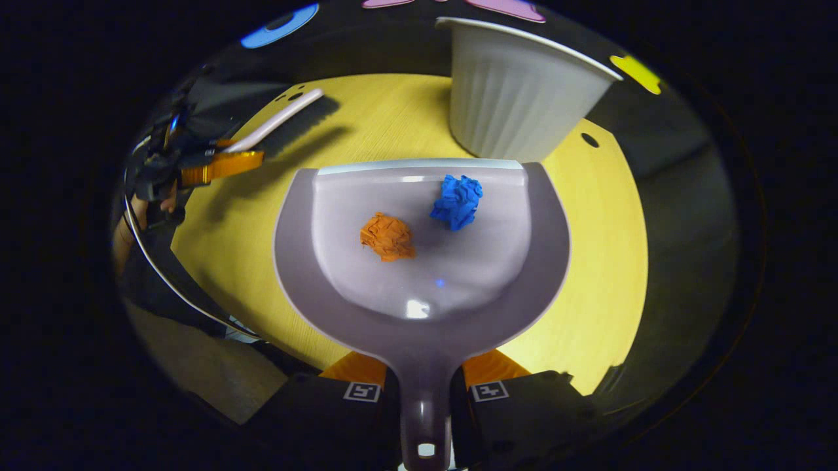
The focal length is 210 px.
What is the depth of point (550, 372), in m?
0.06
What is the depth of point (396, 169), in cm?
15.5
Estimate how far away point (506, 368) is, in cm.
8.0
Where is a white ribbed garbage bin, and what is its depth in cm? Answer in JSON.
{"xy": [517, 98], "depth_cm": 13.4}
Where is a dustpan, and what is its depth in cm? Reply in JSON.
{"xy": [423, 261], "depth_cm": 14.9}
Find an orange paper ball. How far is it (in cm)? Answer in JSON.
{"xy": [387, 237], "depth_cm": 15.0}
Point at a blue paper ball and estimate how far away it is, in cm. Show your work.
Position in the image: (457, 202)
Opposite edges: (440, 196), (477, 210)
Apparent size = sqrt((477 - 440)^2 + (210 - 196)^2) = 40 px
Actual size ≈ 3.0 cm
Distance = focal length * actual size / apparent size = 210 * 3.0 / 40 = 15.8 cm
